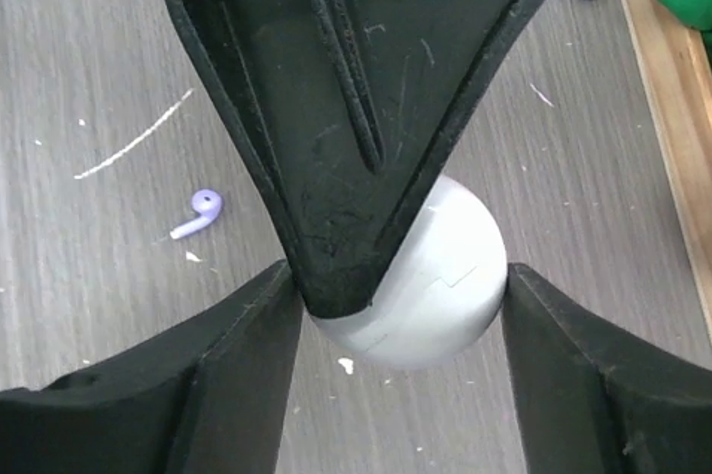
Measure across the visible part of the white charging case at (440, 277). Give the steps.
Physical span ≈ 4.3 cm
Endpoints: (369, 358), (493, 218)
Apparent span = sqrt((493 - 369)^2 + (358 - 218)^2) = 187 px
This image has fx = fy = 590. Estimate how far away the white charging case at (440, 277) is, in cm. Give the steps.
Distance = focal length * physical span / apparent span = 590 * 4.3 / 187 = 13.6 cm
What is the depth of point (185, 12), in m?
0.095
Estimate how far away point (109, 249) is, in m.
0.304
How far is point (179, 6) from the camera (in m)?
0.094
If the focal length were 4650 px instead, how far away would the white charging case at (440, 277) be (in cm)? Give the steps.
Distance = focal length * physical span / apparent span = 4650 * 4.3 / 187 = 106.9 cm
